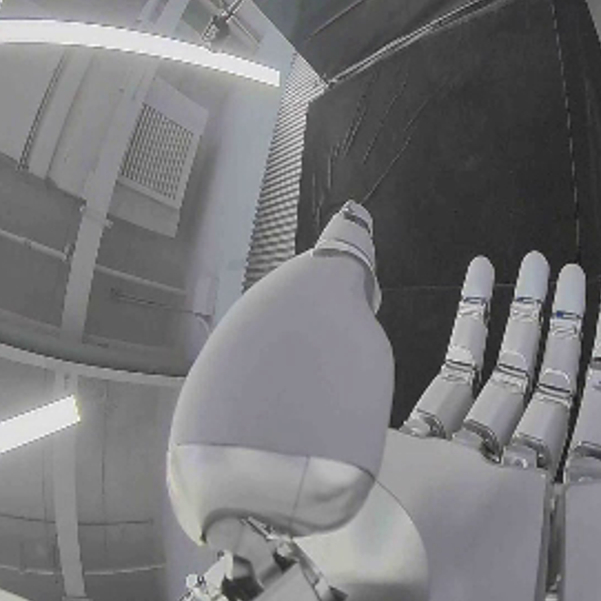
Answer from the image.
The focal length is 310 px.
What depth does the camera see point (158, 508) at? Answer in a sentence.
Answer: Point (158, 508) sits 2.528 meters from the camera.
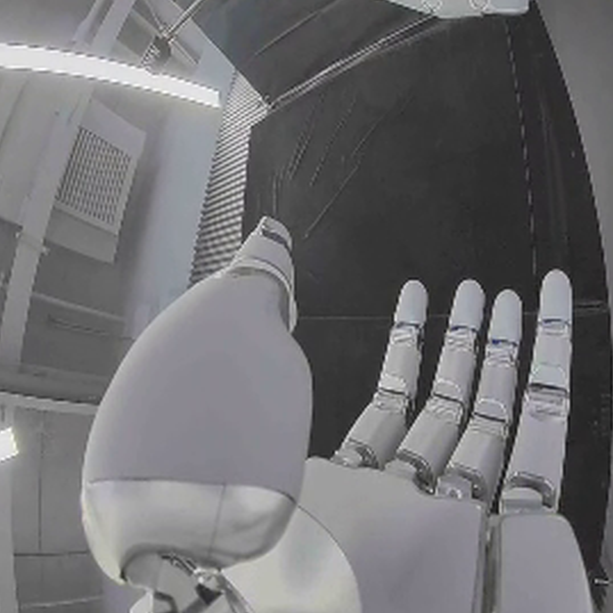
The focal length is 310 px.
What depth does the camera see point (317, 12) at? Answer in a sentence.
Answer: Point (317, 12) sits 0.998 meters from the camera.
